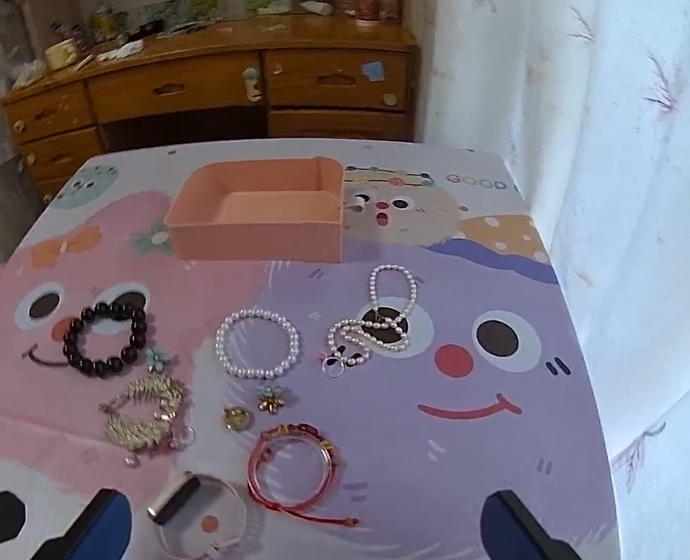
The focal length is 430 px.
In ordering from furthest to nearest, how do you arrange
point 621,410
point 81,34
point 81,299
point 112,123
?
1. point 81,34
2. point 112,123
3. point 81,299
4. point 621,410

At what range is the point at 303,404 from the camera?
0.311 m

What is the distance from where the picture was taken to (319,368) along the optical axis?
33.4 cm

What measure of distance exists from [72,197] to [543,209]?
0.639 meters

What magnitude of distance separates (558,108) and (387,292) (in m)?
0.292

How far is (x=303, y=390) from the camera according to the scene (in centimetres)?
31.9

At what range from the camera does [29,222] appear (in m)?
1.240

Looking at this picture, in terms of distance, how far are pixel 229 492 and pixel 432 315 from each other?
0.227 m

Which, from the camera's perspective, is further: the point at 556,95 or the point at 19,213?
the point at 19,213

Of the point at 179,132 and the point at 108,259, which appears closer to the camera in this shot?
the point at 108,259

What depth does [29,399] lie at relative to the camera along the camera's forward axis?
303mm

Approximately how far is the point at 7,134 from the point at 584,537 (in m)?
1.697

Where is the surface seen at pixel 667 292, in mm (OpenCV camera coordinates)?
(220, -5, 234)

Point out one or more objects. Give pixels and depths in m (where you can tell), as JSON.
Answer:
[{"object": "pink watch", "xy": [199, 521], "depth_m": 0.242}, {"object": "pearl necklace", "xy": [379, 321]}, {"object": "empty pink tray", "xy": [258, 238], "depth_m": 0.406}, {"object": "black bead bracelet", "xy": [106, 339]}, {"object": "red bracelet", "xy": [293, 465]}, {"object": "white pearl bracelet", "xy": [258, 343]}]

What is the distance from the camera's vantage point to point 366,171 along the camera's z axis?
0.556m

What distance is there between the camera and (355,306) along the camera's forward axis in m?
0.384

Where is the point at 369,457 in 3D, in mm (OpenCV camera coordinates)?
(18, 123, 281)

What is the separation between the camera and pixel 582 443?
28.9cm
